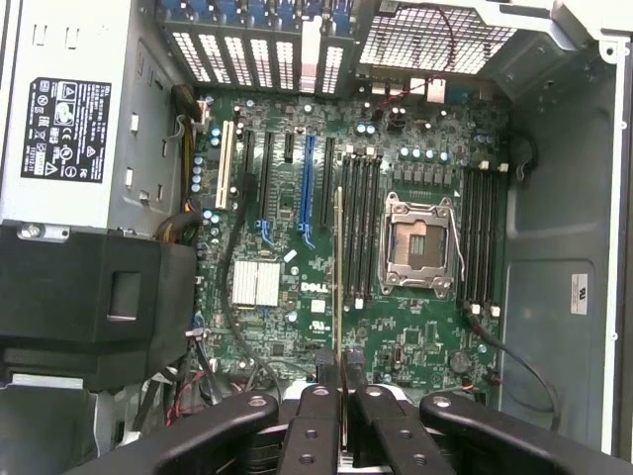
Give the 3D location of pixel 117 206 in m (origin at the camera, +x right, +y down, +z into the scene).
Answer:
(-0.129, -0.024, 0.252)

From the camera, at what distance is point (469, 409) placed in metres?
0.10

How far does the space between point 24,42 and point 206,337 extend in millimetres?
270

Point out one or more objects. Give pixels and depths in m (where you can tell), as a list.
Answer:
- motherboard [297, 327]: 0.386 m
- CPU socket [420, 241]: 0.392 m
- ram [339, 268]

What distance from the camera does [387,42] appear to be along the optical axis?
0.33 metres

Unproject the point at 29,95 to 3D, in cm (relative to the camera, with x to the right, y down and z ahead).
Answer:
(-17.9, -9.2, 24.1)

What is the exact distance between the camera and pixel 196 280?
38.0 cm

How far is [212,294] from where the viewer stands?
1.259ft

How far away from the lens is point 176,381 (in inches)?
14.14

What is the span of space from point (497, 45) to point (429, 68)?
6.3 centimetres

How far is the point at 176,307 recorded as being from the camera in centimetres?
31.2

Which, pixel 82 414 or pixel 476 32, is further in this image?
pixel 476 32

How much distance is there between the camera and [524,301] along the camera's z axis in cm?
36.1

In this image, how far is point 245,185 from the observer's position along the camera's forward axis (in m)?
0.37

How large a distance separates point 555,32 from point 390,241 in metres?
0.21

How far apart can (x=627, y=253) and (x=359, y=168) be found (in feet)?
0.75

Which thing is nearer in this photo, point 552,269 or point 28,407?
point 28,407

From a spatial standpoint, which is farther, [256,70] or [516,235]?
[516,235]
